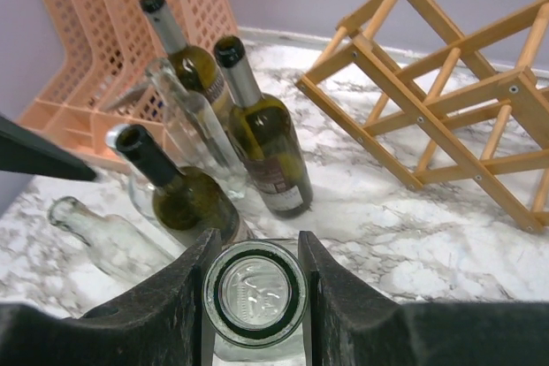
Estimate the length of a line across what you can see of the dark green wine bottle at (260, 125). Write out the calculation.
True span: about 7.1 cm
Opposite edges: (230, 137), (290, 115)
Span in pixels = sqrt((290 - 230)^2 + (137 - 115)^2) = 64 px
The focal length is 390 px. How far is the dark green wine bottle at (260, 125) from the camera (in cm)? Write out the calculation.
Distance from the camera = focal length * true span / span in pixels = 390 * 7.1 / 64 = 43.3 cm
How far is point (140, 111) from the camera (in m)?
0.655
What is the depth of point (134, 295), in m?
0.086
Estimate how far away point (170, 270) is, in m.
0.103
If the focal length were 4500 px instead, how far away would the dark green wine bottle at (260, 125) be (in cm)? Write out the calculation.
Distance from the camera = focal length * true span / span in pixels = 4500 * 7.1 / 64 = 499.2 cm
